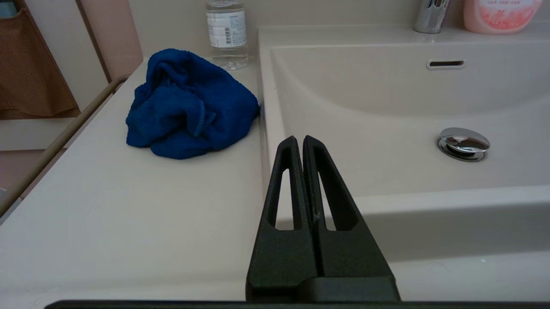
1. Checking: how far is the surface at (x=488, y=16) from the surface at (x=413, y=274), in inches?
19.9in
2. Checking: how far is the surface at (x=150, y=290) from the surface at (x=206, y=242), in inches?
2.0in
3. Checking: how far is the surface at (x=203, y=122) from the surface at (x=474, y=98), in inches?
18.9in
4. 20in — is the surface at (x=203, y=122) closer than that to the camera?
yes
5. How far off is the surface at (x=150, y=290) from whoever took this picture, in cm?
19.2cm
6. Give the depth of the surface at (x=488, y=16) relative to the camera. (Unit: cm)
47.6cm
